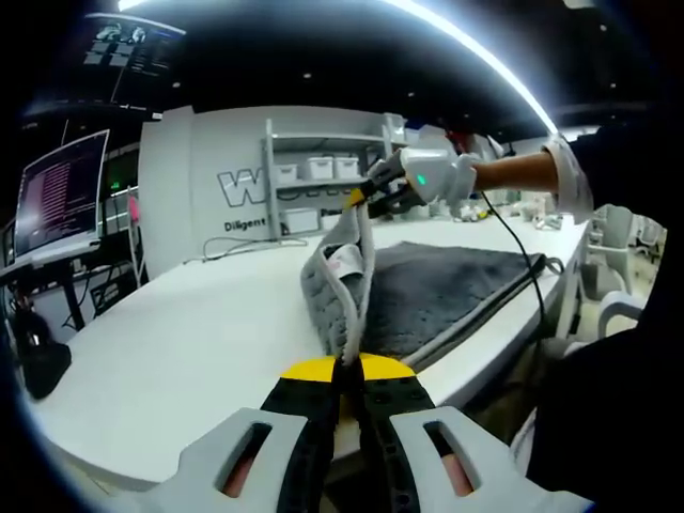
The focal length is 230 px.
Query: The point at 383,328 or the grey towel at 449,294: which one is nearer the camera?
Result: The point at 383,328
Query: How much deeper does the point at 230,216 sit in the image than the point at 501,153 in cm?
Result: 86.0 cm
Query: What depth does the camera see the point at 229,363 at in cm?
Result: 13.9 cm
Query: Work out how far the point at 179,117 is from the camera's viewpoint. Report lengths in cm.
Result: 184.3 cm
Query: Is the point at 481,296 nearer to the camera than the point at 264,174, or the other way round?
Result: The point at 481,296
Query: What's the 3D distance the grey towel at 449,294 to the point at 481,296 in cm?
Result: 3.3 cm
